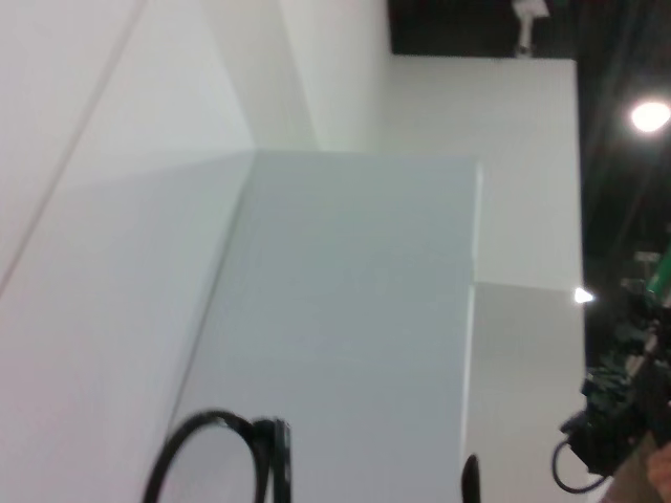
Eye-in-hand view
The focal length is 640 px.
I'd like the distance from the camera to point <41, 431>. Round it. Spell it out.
Two feet
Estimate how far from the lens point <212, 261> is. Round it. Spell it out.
Three feet
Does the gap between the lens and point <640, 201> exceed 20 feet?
No
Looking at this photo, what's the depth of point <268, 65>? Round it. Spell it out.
Four feet
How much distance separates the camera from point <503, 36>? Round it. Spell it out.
Nine feet
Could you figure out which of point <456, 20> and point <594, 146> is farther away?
Point <594, 146>
